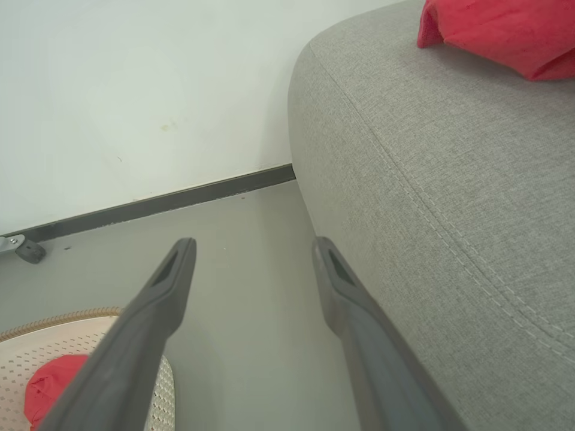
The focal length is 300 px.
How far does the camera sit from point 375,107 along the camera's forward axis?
0.262 m

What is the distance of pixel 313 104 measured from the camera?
0.351m

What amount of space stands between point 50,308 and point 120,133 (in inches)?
15.13

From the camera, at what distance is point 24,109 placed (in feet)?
1.543

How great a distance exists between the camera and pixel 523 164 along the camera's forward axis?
175 millimetres

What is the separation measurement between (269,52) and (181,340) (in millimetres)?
505

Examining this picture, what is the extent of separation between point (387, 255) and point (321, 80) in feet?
0.749

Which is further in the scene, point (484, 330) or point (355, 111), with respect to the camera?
point (355, 111)

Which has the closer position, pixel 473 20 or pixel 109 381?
pixel 109 381

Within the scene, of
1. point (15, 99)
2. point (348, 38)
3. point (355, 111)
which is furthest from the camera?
point (15, 99)

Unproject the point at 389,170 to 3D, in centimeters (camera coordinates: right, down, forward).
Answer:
(7.5, -3.3, 22.4)

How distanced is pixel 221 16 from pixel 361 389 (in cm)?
52.2

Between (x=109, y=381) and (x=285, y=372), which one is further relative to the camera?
(x=285, y=372)

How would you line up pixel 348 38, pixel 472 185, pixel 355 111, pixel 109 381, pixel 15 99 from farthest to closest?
pixel 15 99, pixel 348 38, pixel 355 111, pixel 472 185, pixel 109 381

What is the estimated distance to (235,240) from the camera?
59.5 cm

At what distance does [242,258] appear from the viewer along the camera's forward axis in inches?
22.19

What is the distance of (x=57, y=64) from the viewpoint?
439 mm

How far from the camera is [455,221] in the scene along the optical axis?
17.6cm

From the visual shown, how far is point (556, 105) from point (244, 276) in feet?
1.519

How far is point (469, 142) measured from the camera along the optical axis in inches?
7.81

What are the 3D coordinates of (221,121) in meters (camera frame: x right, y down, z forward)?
(-0.125, -0.178, 0.560)

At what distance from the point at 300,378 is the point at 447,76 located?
1.315ft

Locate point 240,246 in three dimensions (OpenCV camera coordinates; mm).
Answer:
(-94, 64, 583)
